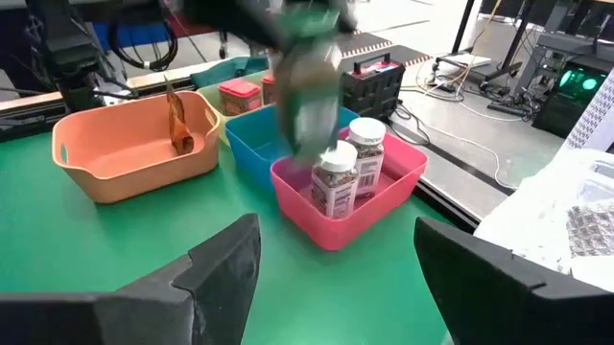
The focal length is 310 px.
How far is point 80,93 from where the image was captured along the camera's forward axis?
54.8 cm

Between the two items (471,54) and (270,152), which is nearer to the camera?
(270,152)

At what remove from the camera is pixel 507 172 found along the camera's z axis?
1.84 meters

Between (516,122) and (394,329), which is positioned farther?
(516,122)

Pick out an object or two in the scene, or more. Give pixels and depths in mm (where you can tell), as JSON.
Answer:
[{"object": "spice container", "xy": [240, 96], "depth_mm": 544}, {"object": "teal tray", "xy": [251, 144]}]

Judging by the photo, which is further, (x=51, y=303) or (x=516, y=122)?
(x=516, y=122)

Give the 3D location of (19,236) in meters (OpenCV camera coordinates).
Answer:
(-0.360, 0.077, 0.381)

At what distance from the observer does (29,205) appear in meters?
0.42

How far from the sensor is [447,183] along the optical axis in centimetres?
175.2

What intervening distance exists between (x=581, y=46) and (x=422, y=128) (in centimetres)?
117.5

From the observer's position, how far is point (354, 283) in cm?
34.7

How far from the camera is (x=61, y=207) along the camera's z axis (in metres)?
0.42

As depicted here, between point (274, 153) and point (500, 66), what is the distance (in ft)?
9.72

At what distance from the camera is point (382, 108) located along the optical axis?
84.29 inches

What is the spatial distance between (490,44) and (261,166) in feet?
10.48

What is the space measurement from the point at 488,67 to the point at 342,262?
9.922 feet

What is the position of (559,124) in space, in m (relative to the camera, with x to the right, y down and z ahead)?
(1.713, -0.343, 2.128)

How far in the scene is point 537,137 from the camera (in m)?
2.14
